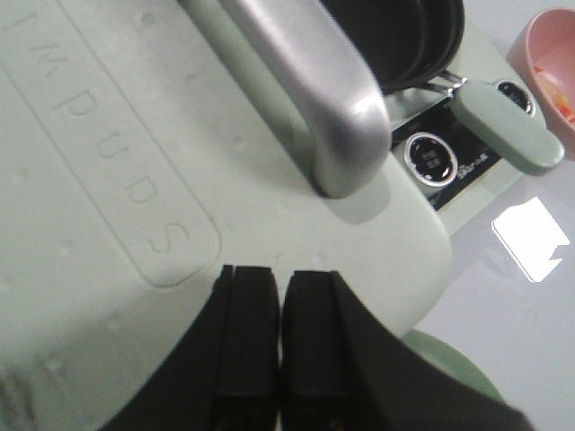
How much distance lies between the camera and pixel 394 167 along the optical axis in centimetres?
15.9

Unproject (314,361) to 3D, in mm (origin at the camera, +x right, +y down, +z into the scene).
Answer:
(5, 31, 82)

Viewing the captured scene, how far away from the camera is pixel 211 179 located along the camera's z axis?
0.478 feet

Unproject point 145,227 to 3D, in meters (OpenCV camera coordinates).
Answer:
(-0.045, 0.010, 0.139)

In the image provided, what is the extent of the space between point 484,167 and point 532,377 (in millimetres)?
151

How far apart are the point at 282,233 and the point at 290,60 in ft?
0.18

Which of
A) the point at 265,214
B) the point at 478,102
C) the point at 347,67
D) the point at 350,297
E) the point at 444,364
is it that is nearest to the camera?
the point at 350,297

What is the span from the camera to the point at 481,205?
0.852ft

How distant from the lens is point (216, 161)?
14.7 cm

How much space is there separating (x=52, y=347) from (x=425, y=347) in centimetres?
20.1

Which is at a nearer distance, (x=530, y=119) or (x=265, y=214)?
(x=265, y=214)

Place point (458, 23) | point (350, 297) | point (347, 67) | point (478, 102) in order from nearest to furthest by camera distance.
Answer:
1. point (350, 297)
2. point (347, 67)
3. point (478, 102)
4. point (458, 23)

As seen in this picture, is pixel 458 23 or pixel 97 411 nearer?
pixel 97 411

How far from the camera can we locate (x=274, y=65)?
12.4 centimetres

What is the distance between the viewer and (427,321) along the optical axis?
0.29 metres

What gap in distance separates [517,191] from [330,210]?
269 mm

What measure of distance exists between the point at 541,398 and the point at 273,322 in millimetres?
291

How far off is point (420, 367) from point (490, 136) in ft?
0.63

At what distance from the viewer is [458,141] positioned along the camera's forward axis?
270 mm

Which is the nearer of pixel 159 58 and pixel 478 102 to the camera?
pixel 159 58

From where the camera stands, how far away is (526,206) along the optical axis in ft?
1.17

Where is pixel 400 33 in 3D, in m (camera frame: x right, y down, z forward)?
(0.073, -0.106, 0.291)

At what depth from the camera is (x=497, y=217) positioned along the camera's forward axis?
1.120 ft
